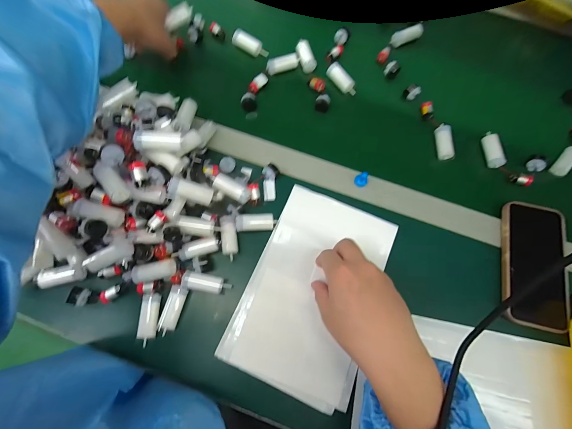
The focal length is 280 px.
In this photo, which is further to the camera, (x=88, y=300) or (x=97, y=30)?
(x=88, y=300)

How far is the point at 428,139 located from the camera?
0.452m

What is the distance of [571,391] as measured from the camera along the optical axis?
0.311m

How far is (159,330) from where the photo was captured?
13.04 inches

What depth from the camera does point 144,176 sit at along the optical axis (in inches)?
11.77

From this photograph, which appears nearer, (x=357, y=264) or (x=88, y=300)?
(x=357, y=264)

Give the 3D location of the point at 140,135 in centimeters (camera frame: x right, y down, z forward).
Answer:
(-15.5, -8.4, 29.9)

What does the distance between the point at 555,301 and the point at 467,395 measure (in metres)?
0.237

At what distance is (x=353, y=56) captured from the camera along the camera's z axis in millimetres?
493

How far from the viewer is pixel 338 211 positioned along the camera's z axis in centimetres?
37.6

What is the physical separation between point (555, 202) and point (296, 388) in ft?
2.046

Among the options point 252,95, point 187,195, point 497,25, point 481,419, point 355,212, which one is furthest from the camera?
point 497,25

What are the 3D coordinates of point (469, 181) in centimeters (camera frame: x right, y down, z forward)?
(28.5, -5.2, 43.6)

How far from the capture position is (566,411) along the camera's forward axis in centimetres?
31.2

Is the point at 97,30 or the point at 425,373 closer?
the point at 425,373

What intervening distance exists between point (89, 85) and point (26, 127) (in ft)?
0.325

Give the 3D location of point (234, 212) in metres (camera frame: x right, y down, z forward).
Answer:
(-0.068, -0.002, 0.372)

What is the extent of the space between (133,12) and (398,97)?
39.9 centimetres

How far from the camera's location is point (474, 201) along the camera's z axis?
0.432 m

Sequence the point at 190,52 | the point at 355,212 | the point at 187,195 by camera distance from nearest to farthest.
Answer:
the point at 187,195 → the point at 355,212 → the point at 190,52

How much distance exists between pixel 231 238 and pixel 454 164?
0.366 metres

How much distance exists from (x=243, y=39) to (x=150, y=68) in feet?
0.557

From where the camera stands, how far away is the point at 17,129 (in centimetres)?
21.3
